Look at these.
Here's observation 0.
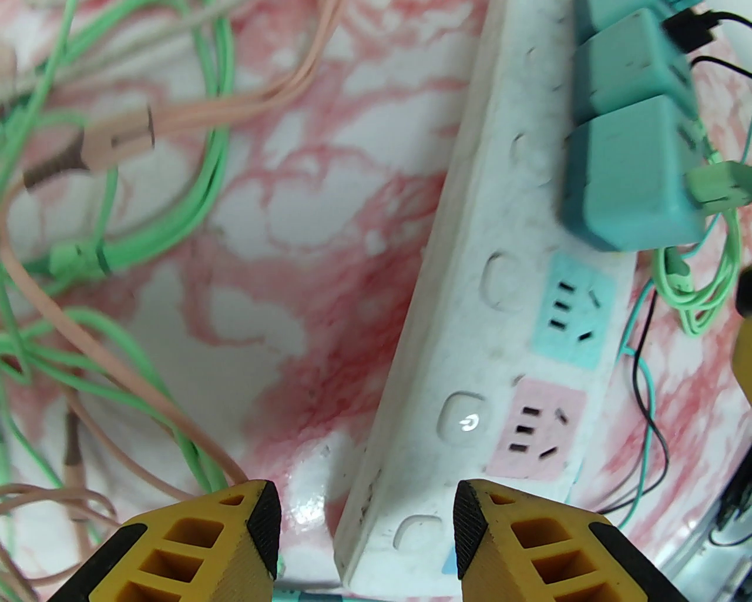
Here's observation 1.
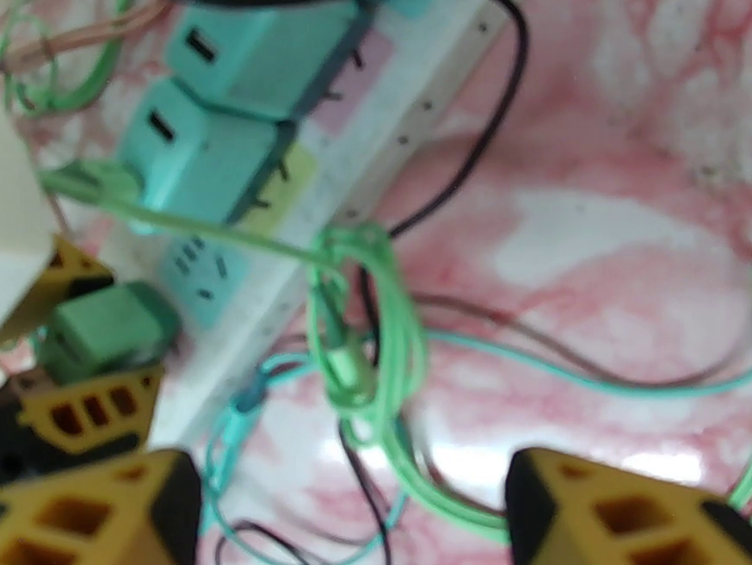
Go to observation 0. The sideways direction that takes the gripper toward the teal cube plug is right.
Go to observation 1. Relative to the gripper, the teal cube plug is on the left.
